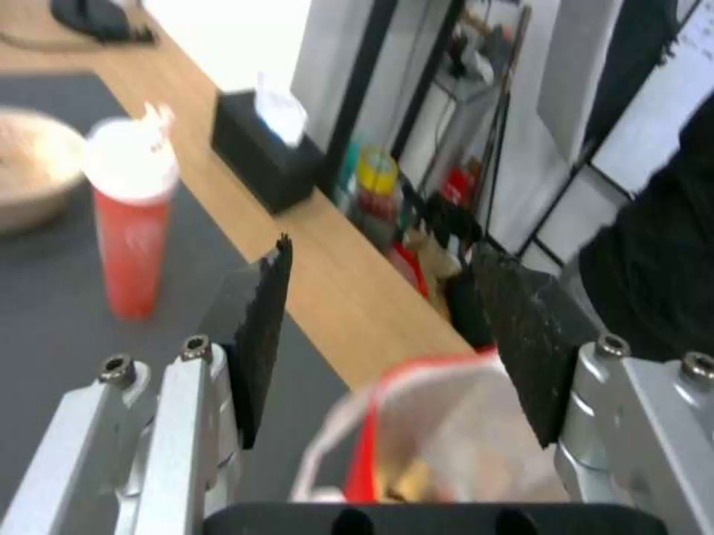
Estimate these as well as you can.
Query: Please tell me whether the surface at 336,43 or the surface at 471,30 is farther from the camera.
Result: the surface at 471,30
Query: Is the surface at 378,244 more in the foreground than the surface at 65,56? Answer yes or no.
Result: no
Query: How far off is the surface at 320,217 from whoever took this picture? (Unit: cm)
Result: roughly 79.5 cm
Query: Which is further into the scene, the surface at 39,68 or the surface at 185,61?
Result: the surface at 185,61
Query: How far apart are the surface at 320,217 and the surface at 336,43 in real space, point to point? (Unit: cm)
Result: roughly 32.2 cm
